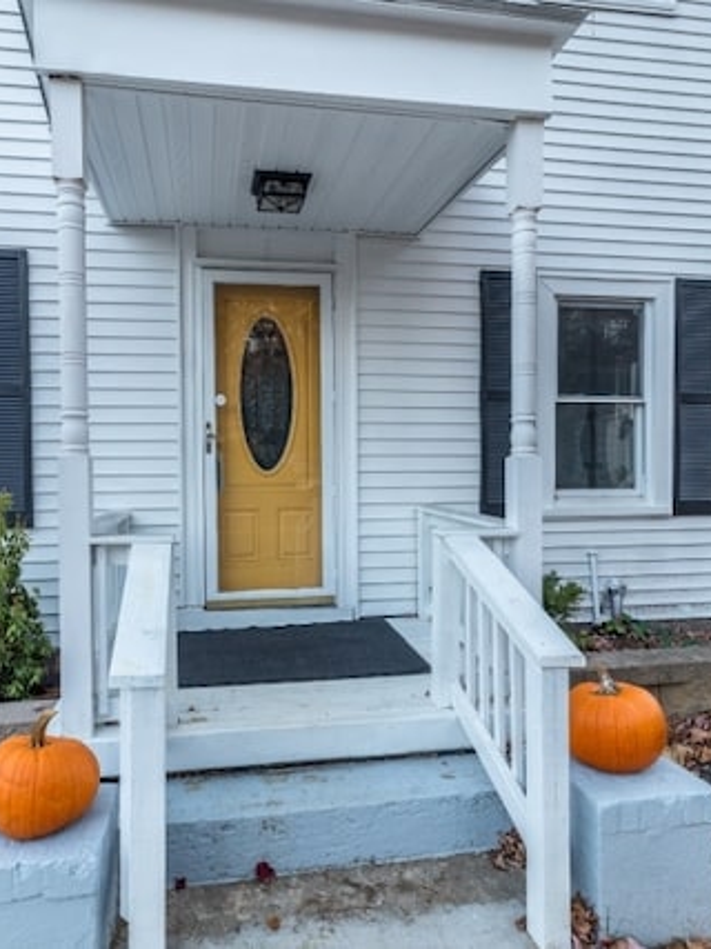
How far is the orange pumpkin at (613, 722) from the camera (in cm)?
205.5
